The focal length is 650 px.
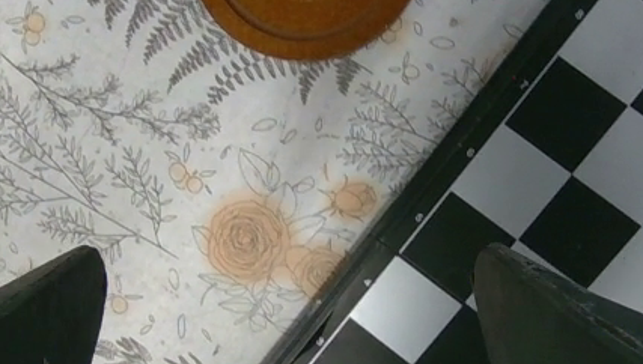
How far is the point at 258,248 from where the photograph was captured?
0.319 m

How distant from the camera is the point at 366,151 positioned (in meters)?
0.307

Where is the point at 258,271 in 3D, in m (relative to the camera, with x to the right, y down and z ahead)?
(-0.032, 0.044, 0.320)

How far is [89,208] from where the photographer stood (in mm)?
328

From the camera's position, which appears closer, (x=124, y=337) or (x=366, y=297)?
(x=366, y=297)

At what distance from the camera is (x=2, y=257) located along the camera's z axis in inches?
13.31

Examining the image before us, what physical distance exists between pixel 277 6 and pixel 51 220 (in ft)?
0.526

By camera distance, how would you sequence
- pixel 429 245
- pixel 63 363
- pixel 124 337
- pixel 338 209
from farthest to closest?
pixel 124 337 > pixel 338 209 > pixel 429 245 > pixel 63 363

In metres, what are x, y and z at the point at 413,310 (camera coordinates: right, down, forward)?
(0.040, 0.057, 0.291)

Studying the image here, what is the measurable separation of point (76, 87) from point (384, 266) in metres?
0.177

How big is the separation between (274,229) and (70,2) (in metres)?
0.152

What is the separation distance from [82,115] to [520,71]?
0.210 meters

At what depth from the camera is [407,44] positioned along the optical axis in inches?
11.78

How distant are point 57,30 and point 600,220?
0.269m

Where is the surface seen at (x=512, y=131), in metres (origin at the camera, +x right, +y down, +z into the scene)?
(0.080, -0.021, 0.278)

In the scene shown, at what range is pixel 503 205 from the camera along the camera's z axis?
281mm

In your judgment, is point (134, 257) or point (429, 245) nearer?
point (429, 245)

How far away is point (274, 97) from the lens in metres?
0.310

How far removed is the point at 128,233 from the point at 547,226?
0.199m

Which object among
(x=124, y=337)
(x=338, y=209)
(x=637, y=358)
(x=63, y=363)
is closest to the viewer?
(x=637, y=358)

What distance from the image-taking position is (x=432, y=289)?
289 millimetres

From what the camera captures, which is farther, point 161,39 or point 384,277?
point 161,39

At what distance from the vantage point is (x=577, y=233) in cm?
27.8
